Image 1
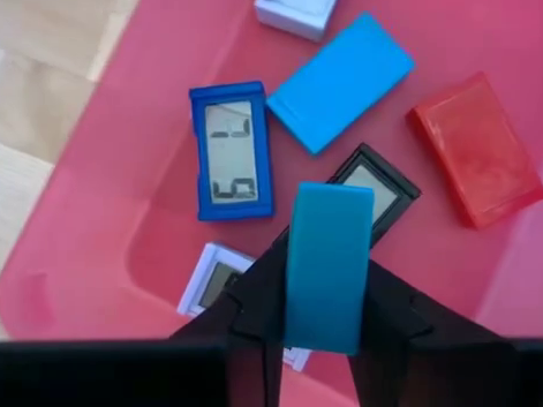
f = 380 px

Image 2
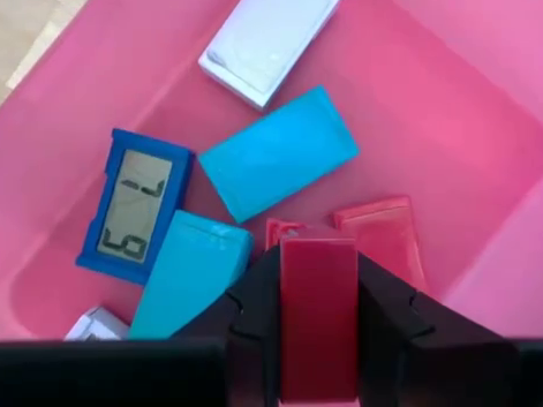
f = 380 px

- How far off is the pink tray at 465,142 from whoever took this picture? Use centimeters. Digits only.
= 17.9
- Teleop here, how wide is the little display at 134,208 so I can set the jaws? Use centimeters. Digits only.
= 3.2
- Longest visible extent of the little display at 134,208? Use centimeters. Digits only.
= 6.2
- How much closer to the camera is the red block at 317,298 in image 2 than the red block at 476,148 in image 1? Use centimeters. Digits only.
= 8.2
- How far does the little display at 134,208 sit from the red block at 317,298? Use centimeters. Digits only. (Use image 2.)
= 11.0
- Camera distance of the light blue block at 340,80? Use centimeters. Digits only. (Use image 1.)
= 16.8
